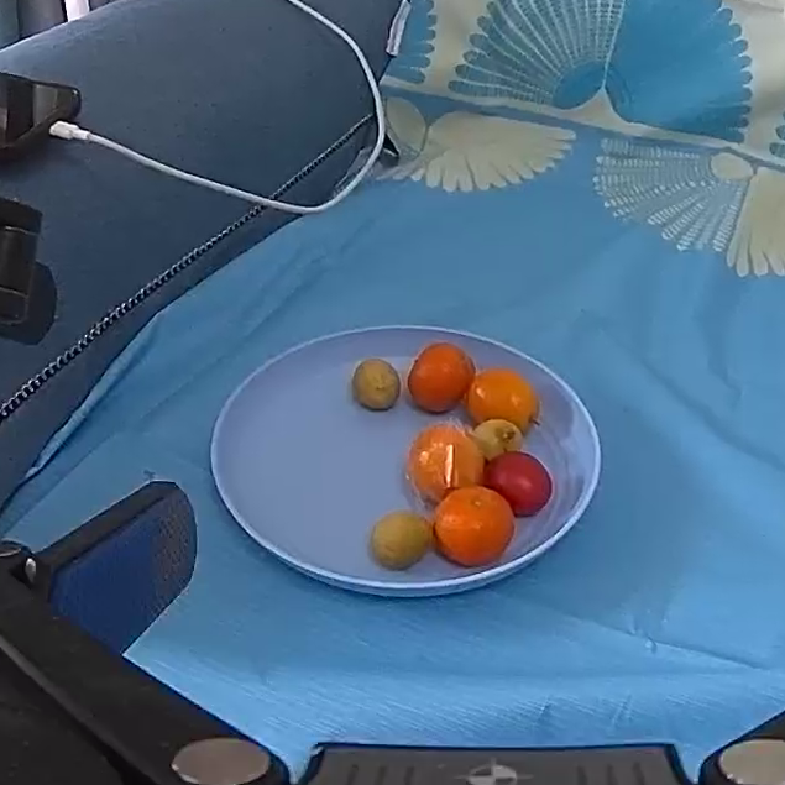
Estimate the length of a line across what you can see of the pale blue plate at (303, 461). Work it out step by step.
True size ≈ 19.0 cm
Opposite edges: (212, 461), (600, 461)
Size in the image = 600 - 212 = 388 px
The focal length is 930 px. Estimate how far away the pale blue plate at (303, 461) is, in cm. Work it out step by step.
Distance from the camera = focal length × true size / size in the image = 930 × 19.0 / 388 = 45.5 cm
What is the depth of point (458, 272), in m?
0.619
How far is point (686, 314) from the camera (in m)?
0.580
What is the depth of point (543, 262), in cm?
63.2
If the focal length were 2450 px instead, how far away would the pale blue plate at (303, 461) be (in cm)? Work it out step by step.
Distance from the camera = focal length × true size / size in the image = 2450 × 19.0 / 388 = 120.0 cm
